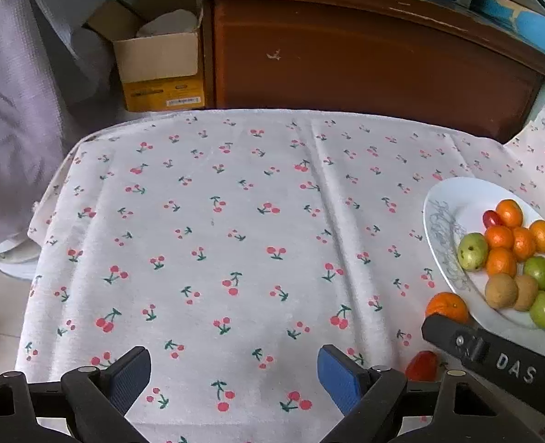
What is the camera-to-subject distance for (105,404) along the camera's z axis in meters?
0.068

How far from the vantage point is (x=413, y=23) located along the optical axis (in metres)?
0.309

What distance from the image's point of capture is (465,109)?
15.50 inches

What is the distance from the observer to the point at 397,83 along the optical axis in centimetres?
37.0

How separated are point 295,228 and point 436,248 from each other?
0.115m

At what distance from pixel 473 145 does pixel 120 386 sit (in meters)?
0.469

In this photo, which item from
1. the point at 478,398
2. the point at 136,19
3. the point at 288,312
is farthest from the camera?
the point at 136,19

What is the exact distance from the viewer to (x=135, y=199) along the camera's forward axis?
0.274 metres

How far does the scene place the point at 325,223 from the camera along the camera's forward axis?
274 mm

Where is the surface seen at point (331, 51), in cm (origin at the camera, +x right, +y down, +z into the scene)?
(6.8, -18.6, 34.0)

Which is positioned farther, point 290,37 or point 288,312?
point 290,37

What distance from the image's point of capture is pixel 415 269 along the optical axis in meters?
0.253

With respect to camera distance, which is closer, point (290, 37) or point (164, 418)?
point (164, 418)

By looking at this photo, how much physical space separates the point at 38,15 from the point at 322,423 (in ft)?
1.715

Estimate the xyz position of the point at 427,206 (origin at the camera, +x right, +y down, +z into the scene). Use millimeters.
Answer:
(138, -16, 284)

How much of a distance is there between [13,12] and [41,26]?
0.047 m

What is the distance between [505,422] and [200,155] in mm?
311

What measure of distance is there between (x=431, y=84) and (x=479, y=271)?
9.49 inches

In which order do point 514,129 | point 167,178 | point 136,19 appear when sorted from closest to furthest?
point 167,178, point 514,129, point 136,19

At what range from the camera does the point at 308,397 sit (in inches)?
7.03

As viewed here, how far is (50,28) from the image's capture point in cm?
33.0

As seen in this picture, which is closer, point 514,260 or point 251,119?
point 514,260

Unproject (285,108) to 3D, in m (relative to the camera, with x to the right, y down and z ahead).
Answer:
(0.017, -0.135, 0.393)
